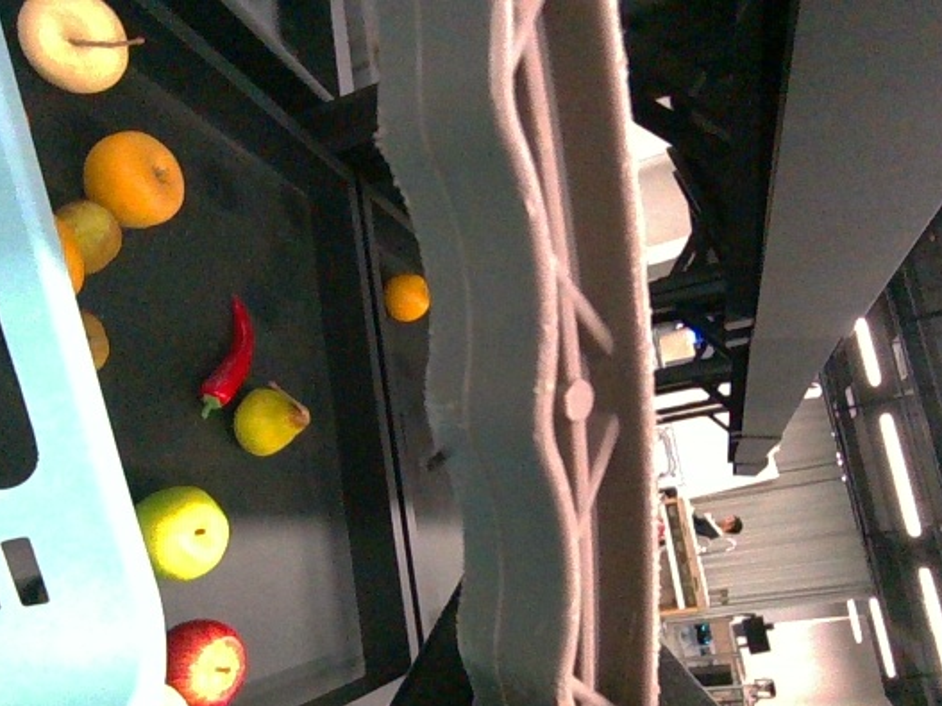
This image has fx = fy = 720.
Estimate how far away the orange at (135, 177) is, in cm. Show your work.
Real size: about 7.3 cm
Edges: (111, 209), (162, 144)
Size in pixels = sqrt((162 - 111)^2 + (209 - 144)^2) = 83 px
Depth = focal length * real size / size in pixels = 720 * 7.3 / 83 = 63.3 cm
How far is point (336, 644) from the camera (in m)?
0.854
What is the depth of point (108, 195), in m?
0.603
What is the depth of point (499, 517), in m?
0.065
